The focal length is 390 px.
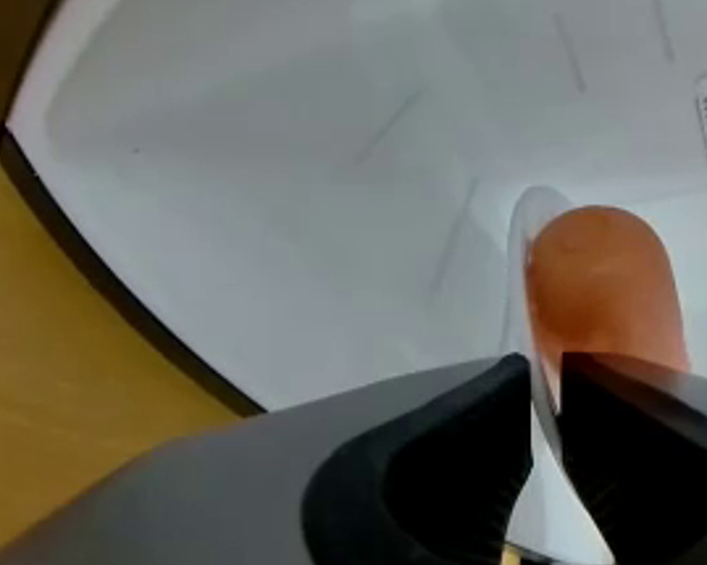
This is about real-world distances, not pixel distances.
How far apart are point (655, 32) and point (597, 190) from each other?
121 millimetres

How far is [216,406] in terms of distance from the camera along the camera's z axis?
15.7cm

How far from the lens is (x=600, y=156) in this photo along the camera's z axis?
217 mm

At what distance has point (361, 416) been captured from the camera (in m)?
0.09

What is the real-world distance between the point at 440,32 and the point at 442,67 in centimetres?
2.1

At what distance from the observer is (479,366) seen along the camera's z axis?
0.10 metres

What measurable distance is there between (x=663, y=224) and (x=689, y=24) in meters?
0.16

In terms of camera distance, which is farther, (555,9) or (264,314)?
(555,9)

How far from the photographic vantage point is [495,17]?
7.16 inches

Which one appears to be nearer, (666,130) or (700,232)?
(666,130)

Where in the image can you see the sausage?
[605,290]

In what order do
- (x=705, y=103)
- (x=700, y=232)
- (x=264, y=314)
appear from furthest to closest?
1. (x=700, y=232)
2. (x=705, y=103)
3. (x=264, y=314)

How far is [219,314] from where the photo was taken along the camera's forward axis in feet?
0.36

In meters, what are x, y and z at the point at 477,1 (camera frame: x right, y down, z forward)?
(0.057, -0.156, 0.180)

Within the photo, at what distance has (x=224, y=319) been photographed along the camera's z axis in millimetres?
111

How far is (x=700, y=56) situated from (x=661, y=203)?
116 millimetres

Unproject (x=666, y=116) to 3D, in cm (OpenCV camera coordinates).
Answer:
(18.7, -9.7, 17.6)

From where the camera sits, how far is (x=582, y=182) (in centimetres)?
23.8
